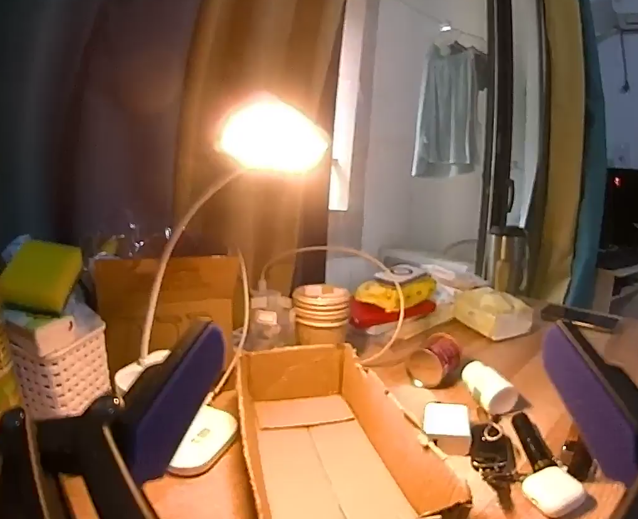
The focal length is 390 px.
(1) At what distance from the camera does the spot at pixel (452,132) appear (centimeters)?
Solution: 197.0
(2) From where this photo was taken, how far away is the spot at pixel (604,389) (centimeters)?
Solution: 6.8
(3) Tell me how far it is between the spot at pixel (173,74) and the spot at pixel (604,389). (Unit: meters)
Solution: 0.486
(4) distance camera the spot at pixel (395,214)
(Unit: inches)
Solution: 106.5
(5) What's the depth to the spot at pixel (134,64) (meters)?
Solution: 0.377
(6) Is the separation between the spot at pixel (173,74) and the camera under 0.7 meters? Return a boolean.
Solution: True
